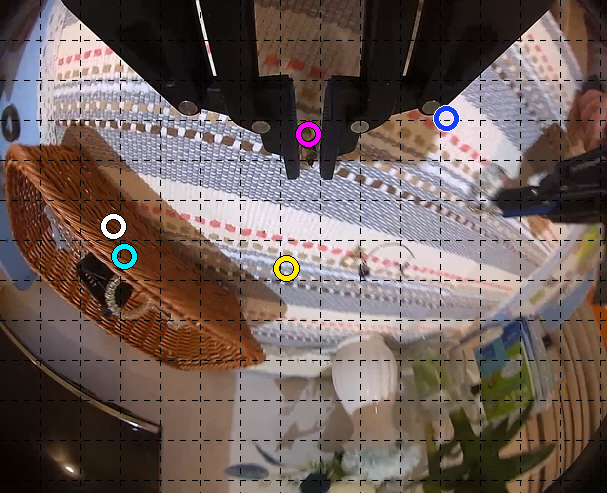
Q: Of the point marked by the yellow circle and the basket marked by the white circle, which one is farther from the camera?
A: the point marked by the yellow circle
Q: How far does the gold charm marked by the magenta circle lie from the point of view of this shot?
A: 4.8 inches
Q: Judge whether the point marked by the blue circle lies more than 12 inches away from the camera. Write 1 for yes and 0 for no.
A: 0
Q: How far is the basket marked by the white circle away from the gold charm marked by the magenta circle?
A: 5.6 inches
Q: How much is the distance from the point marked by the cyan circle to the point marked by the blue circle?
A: 8.6 inches
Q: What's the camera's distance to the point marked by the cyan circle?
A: 4.2 inches
